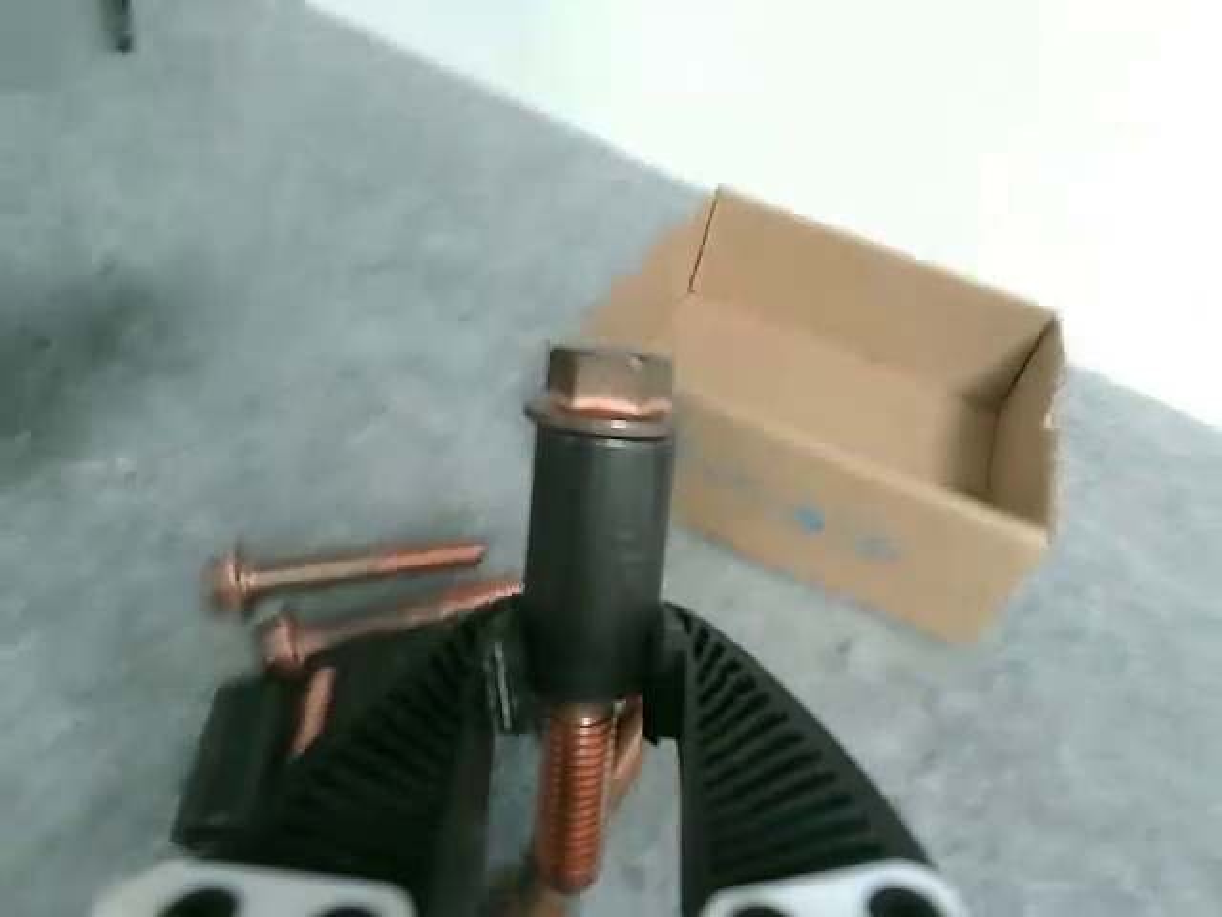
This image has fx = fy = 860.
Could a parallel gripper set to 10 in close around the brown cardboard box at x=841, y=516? Yes
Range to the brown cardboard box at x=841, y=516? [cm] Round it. 25 cm
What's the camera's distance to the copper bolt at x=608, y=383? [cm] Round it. 10 cm
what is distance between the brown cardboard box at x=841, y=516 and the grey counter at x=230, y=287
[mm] 244 mm
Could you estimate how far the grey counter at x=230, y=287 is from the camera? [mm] 331 mm
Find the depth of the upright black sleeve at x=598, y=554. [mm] 105 mm
